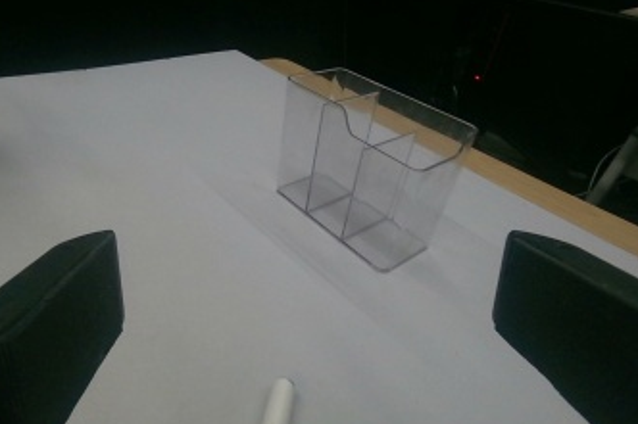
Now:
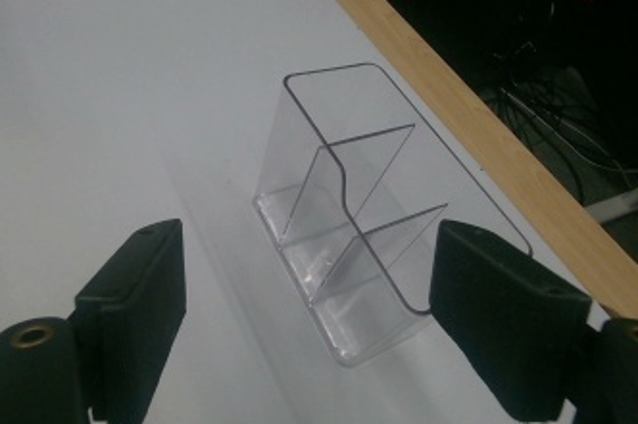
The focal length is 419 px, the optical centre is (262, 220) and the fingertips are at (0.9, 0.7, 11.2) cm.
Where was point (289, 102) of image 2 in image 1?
[294, 90]
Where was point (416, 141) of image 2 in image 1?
[383, 98]
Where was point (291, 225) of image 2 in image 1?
[310, 200]
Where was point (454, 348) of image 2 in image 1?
[462, 253]
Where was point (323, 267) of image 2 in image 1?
[342, 218]
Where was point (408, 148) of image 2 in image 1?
[380, 103]
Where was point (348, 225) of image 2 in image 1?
[358, 144]
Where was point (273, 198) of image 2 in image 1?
[292, 187]
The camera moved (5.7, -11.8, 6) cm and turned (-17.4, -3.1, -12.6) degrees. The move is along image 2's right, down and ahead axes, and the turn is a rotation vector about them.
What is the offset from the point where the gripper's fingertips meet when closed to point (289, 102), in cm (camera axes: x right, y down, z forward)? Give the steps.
Same point in image 1: (294, 90)
Lens distortion: small
With the camera's turn undone = (294, 90) rotated by (17.4, 3.1, 12.6) degrees = (372, -55)
Shift in y = -55 - 102 = -157 px
Pixels from centre = -55 - 220 = -275 px
Depth = (focal length × move down - pixels from centre × move ahead) / shift = (419 × (-11.8) - (-275) × 6) / (-157) = (-4944.2 - (-1650)) / (-157) = -3294.2 / (-157) = 21.0 cm
Right of the camera = (x - centre x) × depth / focal length = (289 - 262) × 21.0 / 419 = 1.4 cm
Down from the camera = (y - centre y) × depth / focal length = (102 - 220) × 21.0 / 419 = -5.9 cm
Offset = (right, down, depth) - fingertips = (1.4, -5.9, 21.0) - (0.9, 0.7, 11.2) = (0.5, -6.6, 9.8) cm
Is that point where the fingertips would close? no
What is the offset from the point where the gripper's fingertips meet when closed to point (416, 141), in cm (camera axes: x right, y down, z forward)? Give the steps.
Same point in image 1: (383, 98)
Lens distortion: small
With the camera's turn undone = (383, 98) rotated by (17.4, 3.1, 12.6) degrees = (470, -22)
Shift in y = -22 - 141 = -163 px
Pixels from centre = -22 - 220 = -242 px
Depth = (focal length × move down - pixels from centre × move ahead) / shift = (419 × (-11.8) - (-242) × 6) / (-163) = (-4944.2 - (-1452)) / (-163) = -3492.2 / (-163) = 21.4 cm
Right of the camera = (x - centre x) × depth / focal length = (416 - 262) × 21.4 / 419 = 7.9 cm
Down from the camera = (y - centre y) × depth / focal length = (141 - 220) × 21.4 / 419 = -4.0 cm
Offset = (right, down, depth) - fingertips = (7.9, -4.0, 21.4) - (0.9, 0.7, 11.2) = (7.0, -4.7, 10.2) cm
Is that point where the fingertips would close? no
